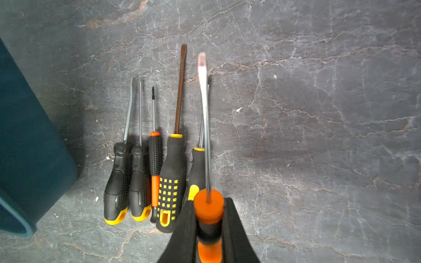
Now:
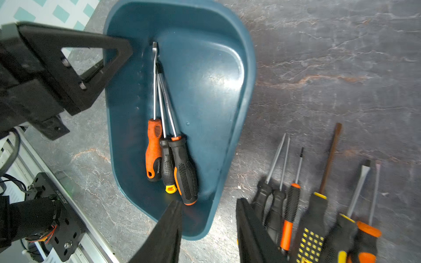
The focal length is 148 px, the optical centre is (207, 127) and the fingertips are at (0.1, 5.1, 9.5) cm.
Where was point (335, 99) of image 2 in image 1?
[178, 16]
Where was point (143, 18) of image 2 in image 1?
out of view
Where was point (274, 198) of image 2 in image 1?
[134, 156]
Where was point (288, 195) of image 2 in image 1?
[149, 148]
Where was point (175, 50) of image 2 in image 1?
out of view
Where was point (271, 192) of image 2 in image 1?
[130, 151]
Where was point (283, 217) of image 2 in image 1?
[148, 173]
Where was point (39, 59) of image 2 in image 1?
out of view
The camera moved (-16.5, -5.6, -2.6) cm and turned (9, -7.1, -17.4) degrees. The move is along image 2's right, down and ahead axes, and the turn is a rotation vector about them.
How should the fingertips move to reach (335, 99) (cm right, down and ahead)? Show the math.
Match in image 1: (178, 16)
Lens distortion: small
Corrected for the turn = (178, 16) rotated by (-9, 7.1, 17.4) degrees = (226, 48)
Disparity in x = 226 - 335 = -109 px
Pixels from centre = 226 - 207 = 19 px
Depth = (focal length * move right - pixels from centre * move ahead) / disparity = (148 * (-16.5) - 19 * (-2.6)) / (-109) = (-2442 - (-49.4)) / (-109) = -2392.6 / (-109) = 22.0 cm
Right of the camera ≈ 19.2 cm
Down from the camera ≈ -3.9 cm
Offset = (right, down, depth) - fingertips = (19.2, -3.9, 22.0) - (0.1, 5.1, 9.5) = (19.1, -9.0, 12.5) cm
Would the fingertips close on that exact spot? no
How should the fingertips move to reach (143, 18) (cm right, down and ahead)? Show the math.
Match in image 1: out of view, so can't triangulate
Estimated depth ≈ 16.2 cm
Right of the camera ≈ -7.1 cm
Down from the camera ≈ -11.2 cm
Offset = (right, down, depth) - fingertips = (-7.1, -11.2, 16.2) - (0.1, 5.1, 9.5) = (-7.2, -16.3, 6.7) cm
Would the fingertips close on that exact spot? no
